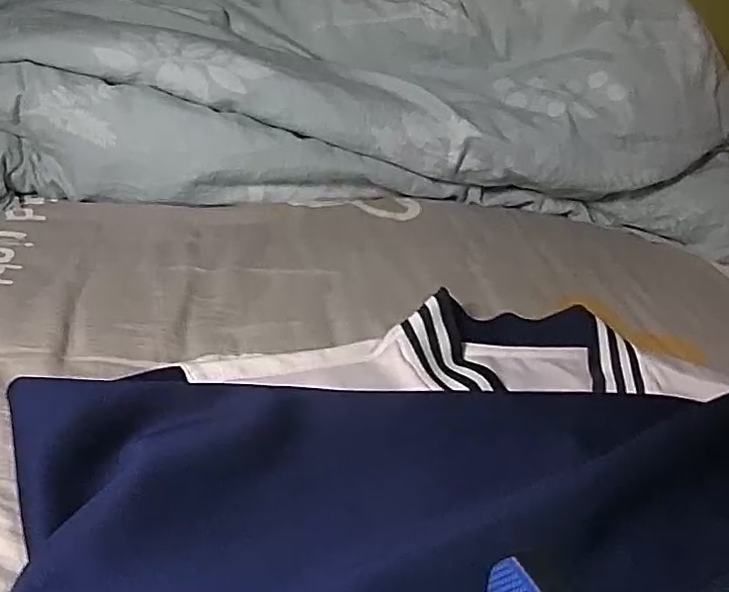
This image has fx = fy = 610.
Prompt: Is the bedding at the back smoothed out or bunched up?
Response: Bunched up and rumpled

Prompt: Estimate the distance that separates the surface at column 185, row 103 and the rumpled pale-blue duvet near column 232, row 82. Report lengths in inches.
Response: around 1.8 in

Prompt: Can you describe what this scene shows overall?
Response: A white garment with a dark, striped collar lies on a grey-beige printed bed surface, mostly covered by a large piece of navy fabric. Behind it is a pale blue-green duvet with a light leaf and flower pattern. A small bright blue ridged tip pokes in at the bottom edge.

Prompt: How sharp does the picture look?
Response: It is somewhat soft and smeary, with fine fabric detail lost, though the main shapes are clear.

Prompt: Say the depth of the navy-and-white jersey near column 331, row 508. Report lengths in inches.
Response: around 9.6 in

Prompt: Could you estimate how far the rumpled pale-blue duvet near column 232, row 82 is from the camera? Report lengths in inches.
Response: around 20.5 in

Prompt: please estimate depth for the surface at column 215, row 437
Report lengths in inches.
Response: around 10.2 in

